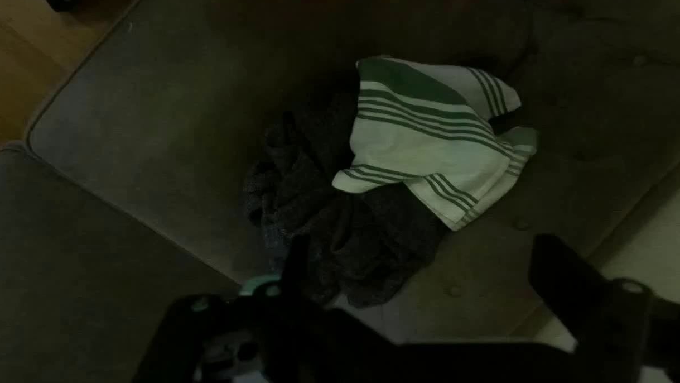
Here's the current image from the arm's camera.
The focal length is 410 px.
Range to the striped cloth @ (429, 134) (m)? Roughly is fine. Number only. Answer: 0.67
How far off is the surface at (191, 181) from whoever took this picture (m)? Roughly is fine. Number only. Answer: 0.72
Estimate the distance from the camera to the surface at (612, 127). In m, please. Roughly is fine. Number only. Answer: 0.68
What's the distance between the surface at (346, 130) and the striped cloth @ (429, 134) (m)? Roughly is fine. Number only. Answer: 0.14
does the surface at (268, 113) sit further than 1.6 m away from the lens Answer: No.
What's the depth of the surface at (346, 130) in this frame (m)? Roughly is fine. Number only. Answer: 0.66
